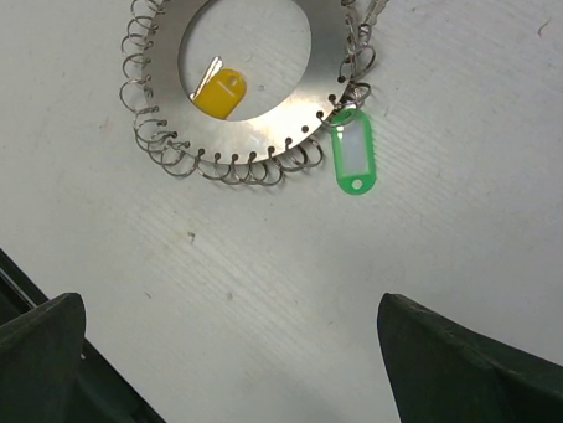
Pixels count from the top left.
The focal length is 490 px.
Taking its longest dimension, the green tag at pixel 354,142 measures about 48 millimeters.
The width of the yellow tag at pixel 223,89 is 31 millimeters.
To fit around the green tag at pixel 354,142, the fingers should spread 22 millimeters.
